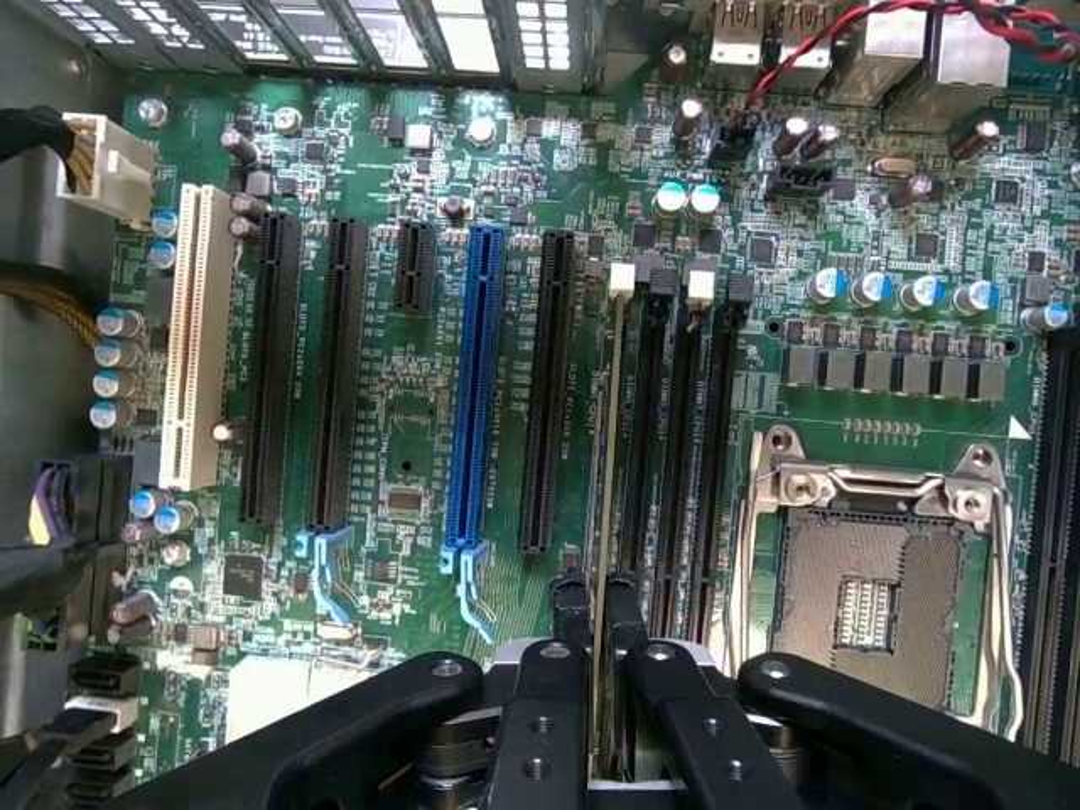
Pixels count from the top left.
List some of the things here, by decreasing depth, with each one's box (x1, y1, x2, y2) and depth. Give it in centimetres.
green motherboard: [125, 71, 1080, 780]; 18.6 cm
white power connector: [56, 113, 157, 230]; 18.1 cm

